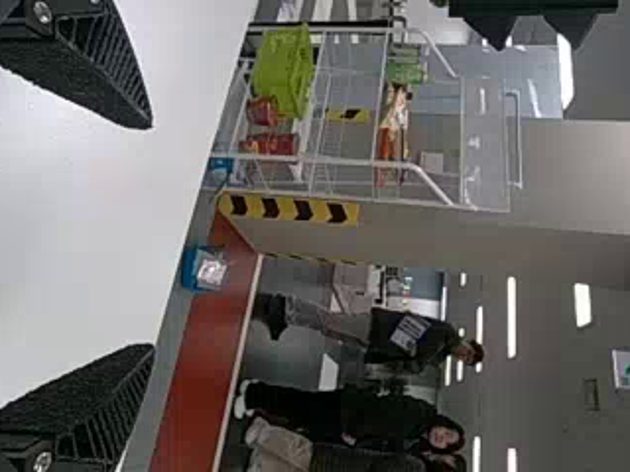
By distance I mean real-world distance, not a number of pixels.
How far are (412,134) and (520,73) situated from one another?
2.579 feet

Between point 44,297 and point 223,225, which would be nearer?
point 44,297

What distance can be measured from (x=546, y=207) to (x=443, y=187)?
512mm

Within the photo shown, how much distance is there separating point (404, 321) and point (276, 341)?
1235mm

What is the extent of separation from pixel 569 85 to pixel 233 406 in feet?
15.50

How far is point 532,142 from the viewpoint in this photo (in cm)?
228.1

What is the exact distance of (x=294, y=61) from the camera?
69.86 inches

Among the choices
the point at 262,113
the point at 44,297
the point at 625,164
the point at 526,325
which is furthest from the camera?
the point at 526,325

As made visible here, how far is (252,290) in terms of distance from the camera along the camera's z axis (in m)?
3.27

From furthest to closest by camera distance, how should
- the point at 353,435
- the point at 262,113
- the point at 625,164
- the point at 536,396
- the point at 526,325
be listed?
1. the point at 526,325
2. the point at 536,396
3. the point at 353,435
4. the point at 625,164
5. the point at 262,113

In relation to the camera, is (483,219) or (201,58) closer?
(201,58)

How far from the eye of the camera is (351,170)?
2383 millimetres

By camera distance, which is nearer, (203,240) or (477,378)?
(203,240)

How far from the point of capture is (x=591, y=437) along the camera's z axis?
3.45 meters

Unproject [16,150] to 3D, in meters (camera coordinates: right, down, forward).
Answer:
(-0.198, -0.057, 0.285)

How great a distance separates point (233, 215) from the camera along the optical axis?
8.247ft

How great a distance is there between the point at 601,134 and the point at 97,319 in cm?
261.2

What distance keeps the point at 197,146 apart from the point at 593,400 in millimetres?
4091

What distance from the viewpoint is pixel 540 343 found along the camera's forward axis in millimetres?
4933

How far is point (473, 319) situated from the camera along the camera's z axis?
875.2cm

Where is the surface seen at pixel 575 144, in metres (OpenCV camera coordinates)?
(1.392, -0.489, 2.235)

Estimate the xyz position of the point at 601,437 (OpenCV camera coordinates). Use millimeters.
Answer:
(2260, 1594, 3301)

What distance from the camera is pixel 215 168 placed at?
169.9 cm
